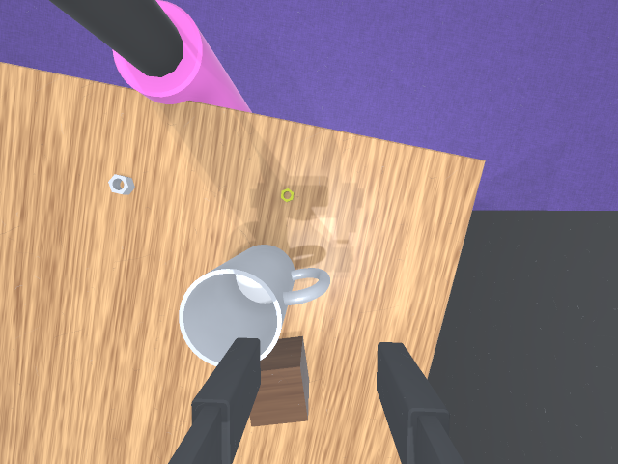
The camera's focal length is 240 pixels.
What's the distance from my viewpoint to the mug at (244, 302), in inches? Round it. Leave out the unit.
10
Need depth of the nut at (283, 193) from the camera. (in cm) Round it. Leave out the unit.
26
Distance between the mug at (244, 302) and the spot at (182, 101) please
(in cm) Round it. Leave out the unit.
22
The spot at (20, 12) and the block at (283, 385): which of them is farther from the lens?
spot at (20, 12)
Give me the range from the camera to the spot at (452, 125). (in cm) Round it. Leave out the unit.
96
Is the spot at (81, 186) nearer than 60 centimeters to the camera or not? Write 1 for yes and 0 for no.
1
